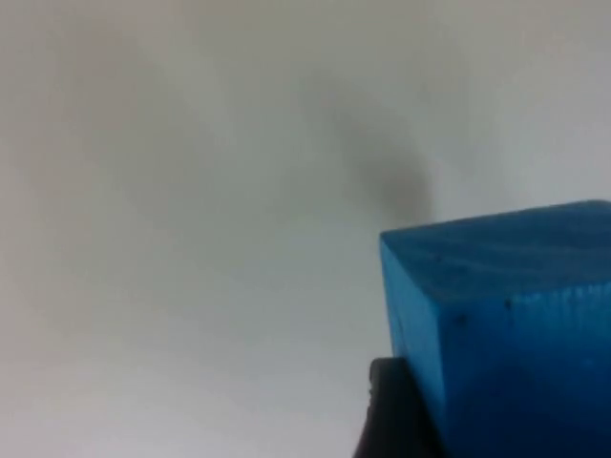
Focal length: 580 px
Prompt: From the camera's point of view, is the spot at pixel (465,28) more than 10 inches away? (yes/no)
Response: No.

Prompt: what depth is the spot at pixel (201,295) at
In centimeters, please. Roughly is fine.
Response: Roughly 19 centimeters.

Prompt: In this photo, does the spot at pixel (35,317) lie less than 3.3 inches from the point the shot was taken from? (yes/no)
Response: No.

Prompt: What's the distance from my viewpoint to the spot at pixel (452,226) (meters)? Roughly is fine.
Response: Roughly 0.12 meters.

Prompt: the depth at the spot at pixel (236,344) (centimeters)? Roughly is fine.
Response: Roughly 19 centimeters.

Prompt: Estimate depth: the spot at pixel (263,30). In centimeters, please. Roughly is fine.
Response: Roughly 18 centimeters.

